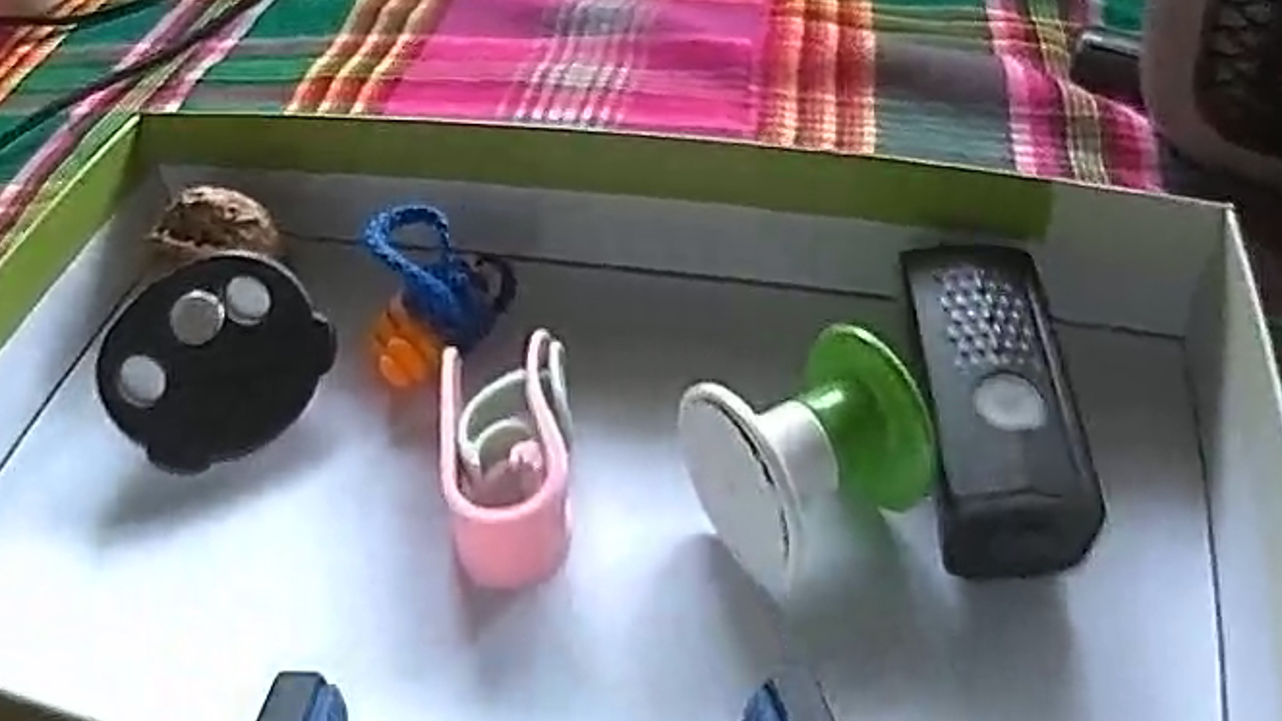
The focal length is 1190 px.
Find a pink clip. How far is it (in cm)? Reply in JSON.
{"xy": [503, 466], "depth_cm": 20.5}
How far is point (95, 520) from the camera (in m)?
0.220
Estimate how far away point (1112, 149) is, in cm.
27.4
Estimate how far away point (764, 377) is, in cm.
22.8
